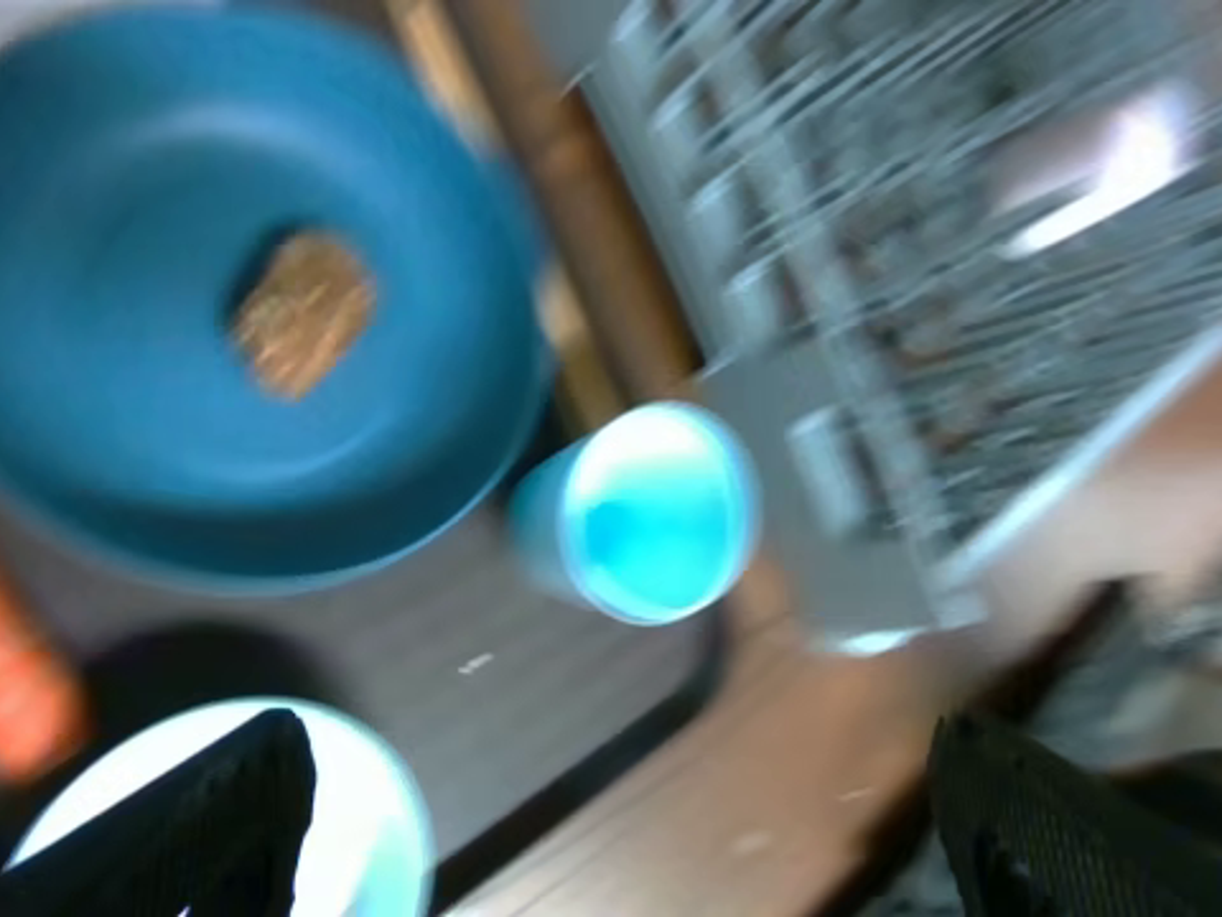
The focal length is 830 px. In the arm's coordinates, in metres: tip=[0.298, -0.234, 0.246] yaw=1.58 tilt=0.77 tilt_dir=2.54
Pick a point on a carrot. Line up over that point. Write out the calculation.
Carrot: pixel (1, 683)
Where the gripper would land: (301, 634)
Offset right in the image: about -0.089 m
Offset up in the image: about -0.012 m
Image right, in the arm's axes = (cos(yaw), sin(yaw)) = (cos(1.58), sin(1.58)) = (-0.009, 1.000)
Image up, in the arm's axes = (-sin(yaw), cos(yaw)) = (-1.000, -0.009)
Move = offset right * image right + offset up * image up = -0.089 * (-0.009, 1.000) + (-0.012) * (-1.000, -0.009) = (0.013, -0.089) m
Target = tip + move = (0.298, -0.234) + (0.013, -0.089) = (0.311, -0.323) m
Length of the move = sqrt(0.013^2 + (-0.089)^2) = 0.090 m
Lined up before moving (within 0.02 m)? 0.090 >= 0.02, so no
